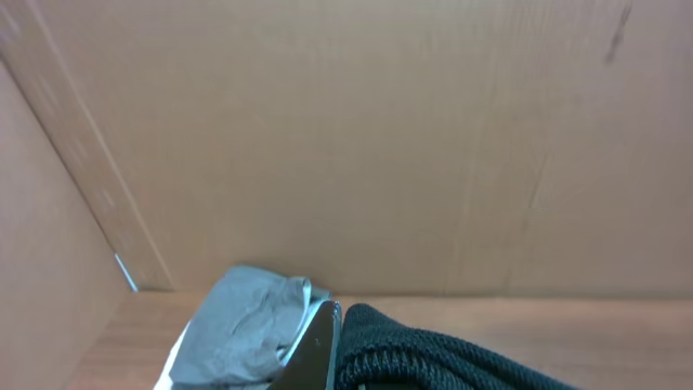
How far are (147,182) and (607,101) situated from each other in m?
0.840

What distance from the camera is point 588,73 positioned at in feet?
1.791

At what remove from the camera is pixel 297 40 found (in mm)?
528

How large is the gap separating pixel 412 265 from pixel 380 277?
80mm

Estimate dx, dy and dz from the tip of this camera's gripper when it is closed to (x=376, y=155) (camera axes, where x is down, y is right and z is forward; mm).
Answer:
(-106, 52, 539)

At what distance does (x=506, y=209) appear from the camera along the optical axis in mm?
700

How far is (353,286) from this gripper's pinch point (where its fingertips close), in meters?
0.766

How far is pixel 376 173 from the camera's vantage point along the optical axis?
0.657 m

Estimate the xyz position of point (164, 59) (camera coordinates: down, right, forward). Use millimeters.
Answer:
(-216, -290, 551)

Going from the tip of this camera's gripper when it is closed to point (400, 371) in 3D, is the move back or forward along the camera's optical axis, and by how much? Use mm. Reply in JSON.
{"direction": "back", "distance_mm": 33}

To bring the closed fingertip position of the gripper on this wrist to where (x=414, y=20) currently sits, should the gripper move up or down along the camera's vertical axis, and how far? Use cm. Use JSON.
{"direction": "up", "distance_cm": 28.8}

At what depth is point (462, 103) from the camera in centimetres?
57.7

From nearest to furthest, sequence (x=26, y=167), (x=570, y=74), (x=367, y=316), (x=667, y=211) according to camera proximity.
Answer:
(x=367, y=316) → (x=570, y=74) → (x=26, y=167) → (x=667, y=211)

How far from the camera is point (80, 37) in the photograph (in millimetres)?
540

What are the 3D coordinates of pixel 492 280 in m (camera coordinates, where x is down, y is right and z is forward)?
(0.196, 0.336, 0.816)

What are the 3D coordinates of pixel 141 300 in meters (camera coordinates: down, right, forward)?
(0.257, -0.506, 0.855)

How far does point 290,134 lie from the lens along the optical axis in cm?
61.7

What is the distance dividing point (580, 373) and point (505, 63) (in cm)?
60.7

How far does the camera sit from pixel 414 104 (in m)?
0.579

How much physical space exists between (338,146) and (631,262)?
27.62 inches

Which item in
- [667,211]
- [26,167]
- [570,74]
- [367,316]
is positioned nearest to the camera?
[367,316]

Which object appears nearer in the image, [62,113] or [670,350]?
[62,113]

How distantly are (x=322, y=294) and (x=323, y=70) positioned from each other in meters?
0.437

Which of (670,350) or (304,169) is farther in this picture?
(670,350)

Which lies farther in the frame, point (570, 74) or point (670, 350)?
point (670, 350)

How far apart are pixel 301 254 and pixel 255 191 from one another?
185 mm

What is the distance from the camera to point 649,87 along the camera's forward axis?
1.824ft
